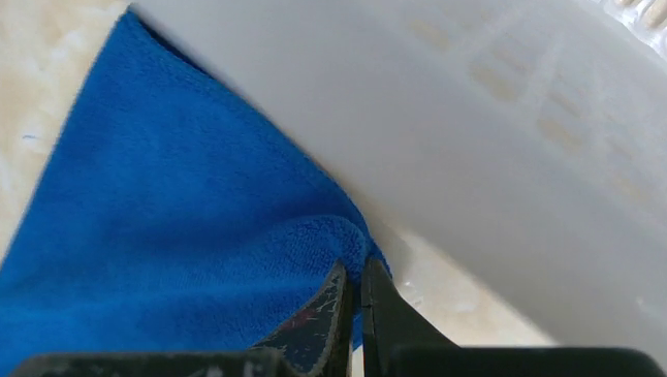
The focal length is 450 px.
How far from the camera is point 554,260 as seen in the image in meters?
0.14

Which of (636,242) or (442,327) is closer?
(636,242)

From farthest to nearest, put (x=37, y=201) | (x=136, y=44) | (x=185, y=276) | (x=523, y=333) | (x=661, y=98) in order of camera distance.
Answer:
1. (x=37, y=201)
2. (x=185, y=276)
3. (x=136, y=44)
4. (x=523, y=333)
5. (x=661, y=98)

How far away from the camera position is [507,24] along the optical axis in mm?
132

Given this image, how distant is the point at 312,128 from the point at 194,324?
0.360 feet

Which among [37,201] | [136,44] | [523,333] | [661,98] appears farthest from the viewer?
[37,201]

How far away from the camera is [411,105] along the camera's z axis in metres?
0.15

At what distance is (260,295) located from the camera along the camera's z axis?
18.9cm

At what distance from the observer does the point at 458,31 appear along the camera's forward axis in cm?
13.8

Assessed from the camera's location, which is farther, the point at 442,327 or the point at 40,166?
the point at 40,166

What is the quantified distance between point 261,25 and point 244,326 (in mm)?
123

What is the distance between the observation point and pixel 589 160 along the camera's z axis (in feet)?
0.43

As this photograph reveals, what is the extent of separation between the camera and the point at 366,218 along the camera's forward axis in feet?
0.54

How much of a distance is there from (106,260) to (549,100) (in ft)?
0.67

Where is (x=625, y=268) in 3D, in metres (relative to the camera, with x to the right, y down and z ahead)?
(0.095, 0.026, 0.136)

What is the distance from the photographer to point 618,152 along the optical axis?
0.13m

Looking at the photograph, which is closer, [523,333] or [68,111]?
[523,333]

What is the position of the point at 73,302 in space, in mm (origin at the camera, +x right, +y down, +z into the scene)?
(-130, 58, 234)

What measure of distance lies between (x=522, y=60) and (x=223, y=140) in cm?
11.1

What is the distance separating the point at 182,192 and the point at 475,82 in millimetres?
124

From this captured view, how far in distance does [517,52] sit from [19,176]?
23.1 centimetres

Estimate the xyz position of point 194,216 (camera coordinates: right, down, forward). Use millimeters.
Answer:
(-58, 12, 193)

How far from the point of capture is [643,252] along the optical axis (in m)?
0.13
